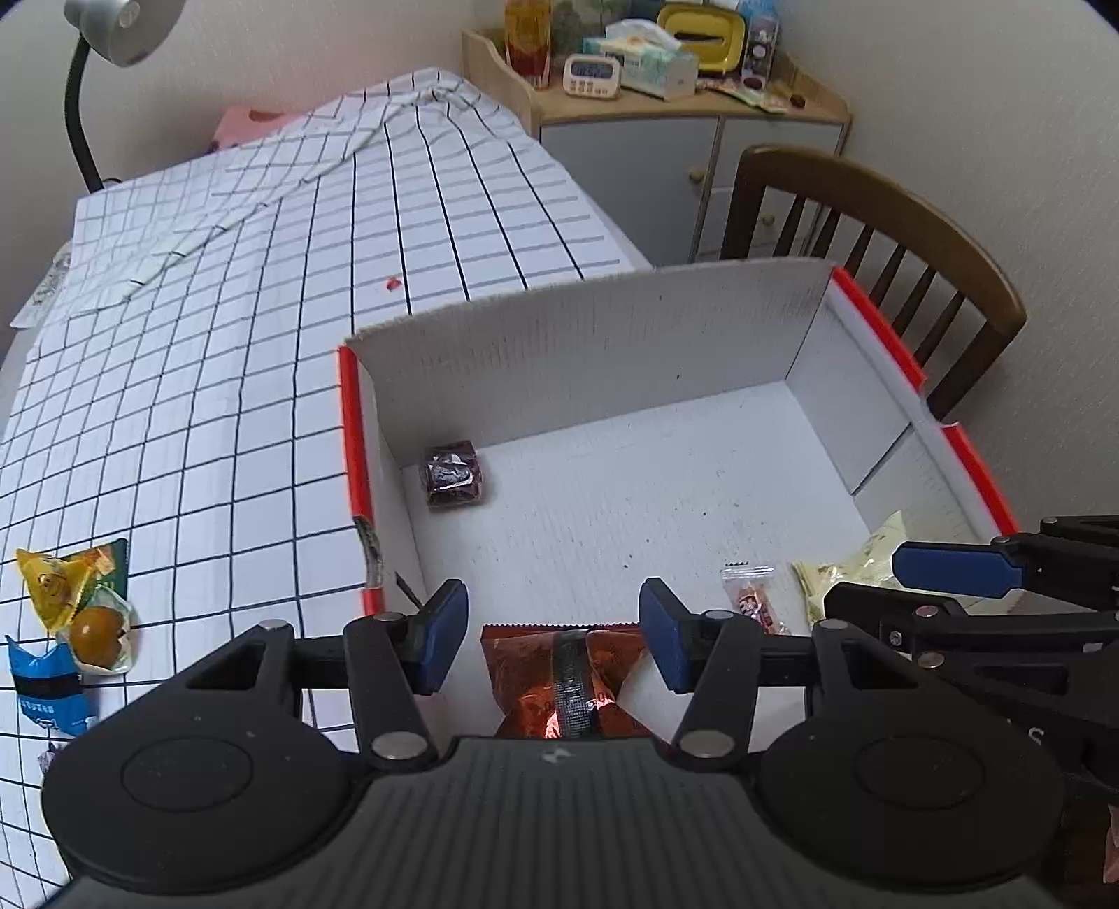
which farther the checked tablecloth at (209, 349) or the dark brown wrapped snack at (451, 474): checked tablecloth
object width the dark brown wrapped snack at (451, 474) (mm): 32
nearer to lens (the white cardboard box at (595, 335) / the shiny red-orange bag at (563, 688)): shiny red-orange bag
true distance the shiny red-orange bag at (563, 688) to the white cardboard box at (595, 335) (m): 0.173
